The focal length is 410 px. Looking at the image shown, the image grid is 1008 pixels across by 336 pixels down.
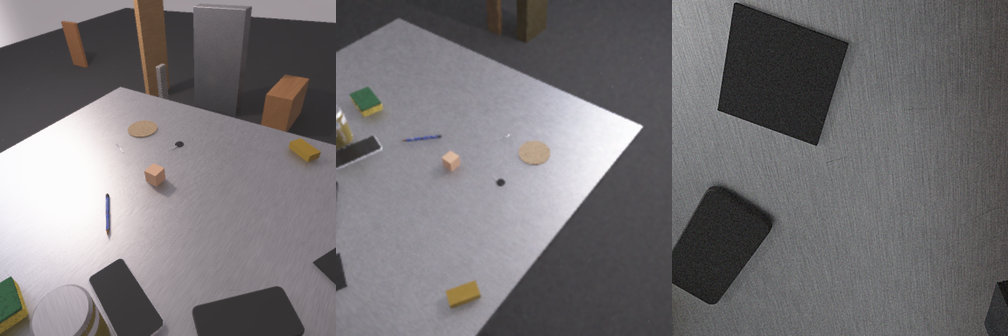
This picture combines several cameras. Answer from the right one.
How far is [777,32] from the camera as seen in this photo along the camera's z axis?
0.997ft

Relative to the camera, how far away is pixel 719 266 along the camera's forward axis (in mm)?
428

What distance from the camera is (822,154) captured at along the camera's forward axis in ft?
1.15

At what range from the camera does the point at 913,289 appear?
1.332 ft

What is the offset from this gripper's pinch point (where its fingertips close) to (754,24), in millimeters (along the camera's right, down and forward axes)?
(-54, -145, 198)

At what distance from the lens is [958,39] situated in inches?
11.30

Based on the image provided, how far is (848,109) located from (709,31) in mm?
124

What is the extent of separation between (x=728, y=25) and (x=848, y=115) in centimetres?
11.5

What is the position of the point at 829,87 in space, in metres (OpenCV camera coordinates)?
(-0.008, -0.063, 0.317)

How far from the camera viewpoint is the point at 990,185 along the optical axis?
0.34m

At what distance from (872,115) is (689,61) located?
0.16 meters

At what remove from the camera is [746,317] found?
472mm

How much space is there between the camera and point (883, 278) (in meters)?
0.41

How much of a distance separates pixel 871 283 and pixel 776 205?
126 mm

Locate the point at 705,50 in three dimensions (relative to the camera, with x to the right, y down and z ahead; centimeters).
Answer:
(-10.7, -9.4, 32.6)

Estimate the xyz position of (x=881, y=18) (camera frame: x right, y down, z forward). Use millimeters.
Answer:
(30, -107, 290)

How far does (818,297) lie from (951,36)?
0.29m

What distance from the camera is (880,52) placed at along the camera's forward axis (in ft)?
0.99

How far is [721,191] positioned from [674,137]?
6.5 cm
